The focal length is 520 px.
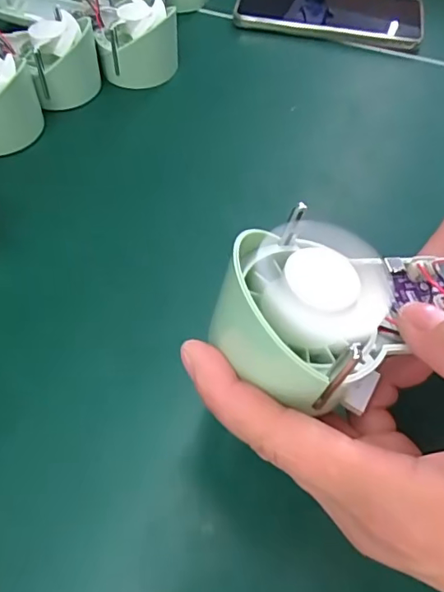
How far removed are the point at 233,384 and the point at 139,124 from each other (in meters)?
0.270

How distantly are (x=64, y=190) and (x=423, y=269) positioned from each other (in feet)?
0.771

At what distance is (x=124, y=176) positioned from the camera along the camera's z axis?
359 millimetres

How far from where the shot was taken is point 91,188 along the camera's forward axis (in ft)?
1.138

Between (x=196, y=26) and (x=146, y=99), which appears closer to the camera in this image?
(x=146, y=99)

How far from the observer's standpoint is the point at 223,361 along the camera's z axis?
0.185 m

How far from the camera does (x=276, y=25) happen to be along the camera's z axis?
1.473 ft

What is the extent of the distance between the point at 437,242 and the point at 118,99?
0.890ft

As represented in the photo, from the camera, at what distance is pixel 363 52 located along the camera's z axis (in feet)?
1.453

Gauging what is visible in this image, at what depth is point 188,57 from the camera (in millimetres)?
422

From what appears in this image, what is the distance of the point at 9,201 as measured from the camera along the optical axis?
32.1 cm

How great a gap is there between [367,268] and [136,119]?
0.251 metres

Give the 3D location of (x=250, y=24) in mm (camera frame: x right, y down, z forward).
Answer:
(25, -241, 450)

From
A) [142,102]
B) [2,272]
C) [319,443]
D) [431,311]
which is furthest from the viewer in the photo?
[142,102]

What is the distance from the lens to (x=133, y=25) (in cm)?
37.5

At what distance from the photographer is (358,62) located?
0.436m

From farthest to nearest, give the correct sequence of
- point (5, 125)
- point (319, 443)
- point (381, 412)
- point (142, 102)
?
point (142, 102)
point (5, 125)
point (381, 412)
point (319, 443)

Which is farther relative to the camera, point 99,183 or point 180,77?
point 180,77

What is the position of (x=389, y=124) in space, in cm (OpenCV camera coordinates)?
(13.7, -14.1, 42.4)

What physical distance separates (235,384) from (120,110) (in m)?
0.287

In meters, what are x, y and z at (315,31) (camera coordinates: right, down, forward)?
(0.081, -0.232, 0.447)

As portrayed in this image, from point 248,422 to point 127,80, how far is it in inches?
12.51

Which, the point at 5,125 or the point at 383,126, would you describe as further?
the point at 383,126
